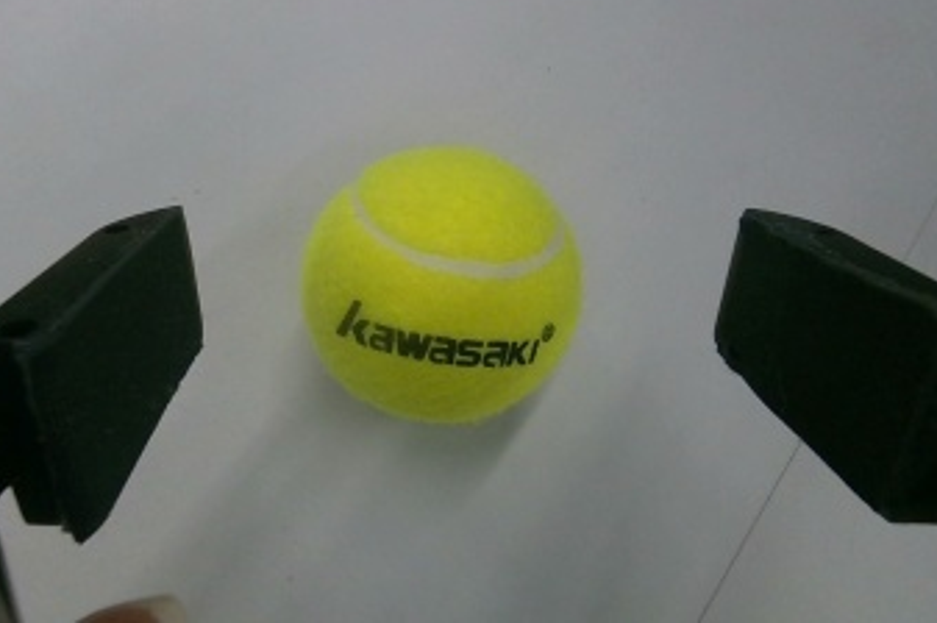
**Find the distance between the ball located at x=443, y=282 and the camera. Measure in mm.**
Depth: 118 millimetres.

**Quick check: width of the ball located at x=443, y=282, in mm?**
Somewhere near 60 millimetres.

